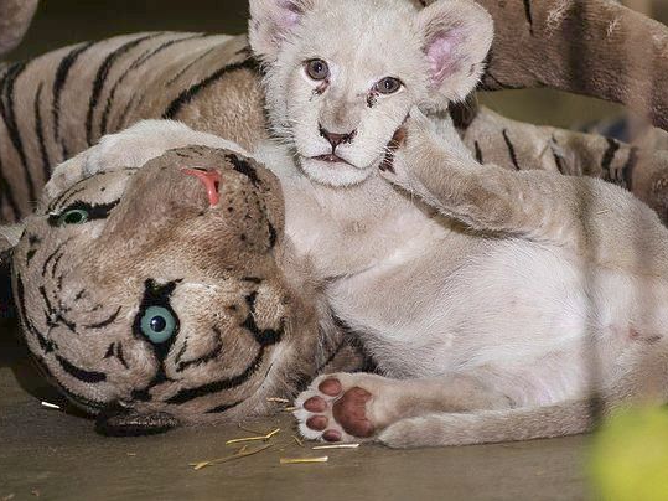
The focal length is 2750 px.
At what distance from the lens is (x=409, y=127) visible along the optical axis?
17.4 feet

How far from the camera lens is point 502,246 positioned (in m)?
5.52

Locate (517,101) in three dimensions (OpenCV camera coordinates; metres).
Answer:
(0.93, -0.76, 13.89)

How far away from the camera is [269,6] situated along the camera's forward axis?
18.9 feet

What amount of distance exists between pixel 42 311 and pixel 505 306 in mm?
1120

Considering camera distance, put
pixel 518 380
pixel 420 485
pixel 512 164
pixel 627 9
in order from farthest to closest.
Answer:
1. pixel 512 164
2. pixel 627 9
3. pixel 518 380
4. pixel 420 485

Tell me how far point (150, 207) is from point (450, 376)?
751 millimetres

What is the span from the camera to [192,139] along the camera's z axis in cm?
546

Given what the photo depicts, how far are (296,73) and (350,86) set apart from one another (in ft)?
0.74

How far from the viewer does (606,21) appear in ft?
19.9

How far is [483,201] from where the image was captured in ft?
16.8

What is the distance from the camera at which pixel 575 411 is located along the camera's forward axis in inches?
186

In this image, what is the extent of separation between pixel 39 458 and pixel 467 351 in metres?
0.92

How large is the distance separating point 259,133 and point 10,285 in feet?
3.81

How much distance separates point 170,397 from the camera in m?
4.81

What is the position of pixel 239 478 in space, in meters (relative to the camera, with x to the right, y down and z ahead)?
(-0.16, 0.38, 4.55)

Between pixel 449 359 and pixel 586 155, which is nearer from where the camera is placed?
pixel 449 359

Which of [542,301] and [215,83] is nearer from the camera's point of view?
[542,301]

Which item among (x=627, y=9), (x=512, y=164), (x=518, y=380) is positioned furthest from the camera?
(x=512, y=164)

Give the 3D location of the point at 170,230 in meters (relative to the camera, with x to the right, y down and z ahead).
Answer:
(-0.28, -0.03, 4.69)

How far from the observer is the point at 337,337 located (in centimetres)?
574

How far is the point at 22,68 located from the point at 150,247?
3.32 meters

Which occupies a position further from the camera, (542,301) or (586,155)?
(586,155)
